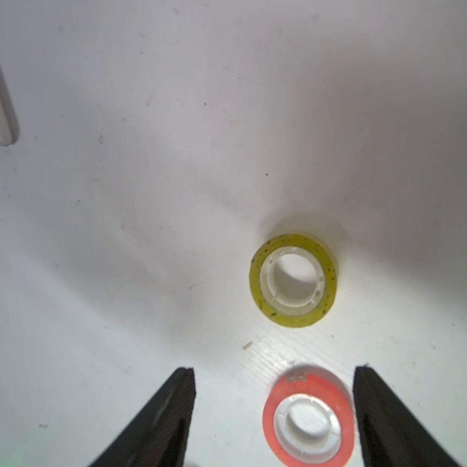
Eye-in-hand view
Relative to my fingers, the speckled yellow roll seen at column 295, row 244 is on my right.
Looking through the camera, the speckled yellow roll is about 5.5 inches away.
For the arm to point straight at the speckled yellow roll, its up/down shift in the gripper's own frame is 0.8 inches up.
